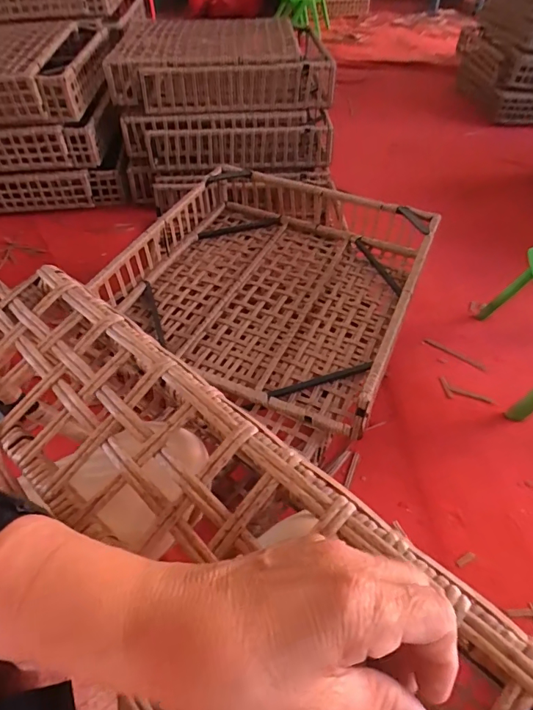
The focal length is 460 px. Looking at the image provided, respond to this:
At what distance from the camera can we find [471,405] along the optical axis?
112.9 centimetres

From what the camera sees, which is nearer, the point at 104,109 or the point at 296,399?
the point at 296,399

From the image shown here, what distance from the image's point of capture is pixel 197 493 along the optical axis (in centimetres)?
29.4

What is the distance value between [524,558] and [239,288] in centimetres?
84.9

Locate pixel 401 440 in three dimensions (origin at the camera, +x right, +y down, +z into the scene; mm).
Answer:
(310, 197, 1058)

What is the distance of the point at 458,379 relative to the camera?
1189mm

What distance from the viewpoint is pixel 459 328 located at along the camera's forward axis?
4.430ft

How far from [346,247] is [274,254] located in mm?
205

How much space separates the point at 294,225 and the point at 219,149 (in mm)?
518

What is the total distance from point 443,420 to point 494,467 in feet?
0.493

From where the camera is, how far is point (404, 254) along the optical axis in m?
1.283

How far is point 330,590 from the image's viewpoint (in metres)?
0.184

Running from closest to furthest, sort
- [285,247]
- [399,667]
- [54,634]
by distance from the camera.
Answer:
1. [54,634]
2. [399,667]
3. [285,247]

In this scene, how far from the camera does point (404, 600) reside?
0.618 ft

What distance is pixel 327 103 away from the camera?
1678 millimetres

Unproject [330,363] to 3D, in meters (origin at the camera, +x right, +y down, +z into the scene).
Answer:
(0.144, 0.019, 1.026)

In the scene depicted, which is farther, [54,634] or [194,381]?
[194,381]

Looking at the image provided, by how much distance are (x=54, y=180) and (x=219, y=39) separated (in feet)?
3.125

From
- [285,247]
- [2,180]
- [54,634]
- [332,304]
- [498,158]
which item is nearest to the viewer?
[54,634]

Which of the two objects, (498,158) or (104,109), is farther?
(498,158)

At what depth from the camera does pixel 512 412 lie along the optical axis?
1.086 m

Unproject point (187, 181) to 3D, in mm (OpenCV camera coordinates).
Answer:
(-275, -605, 1599)

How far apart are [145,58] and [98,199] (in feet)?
1.602
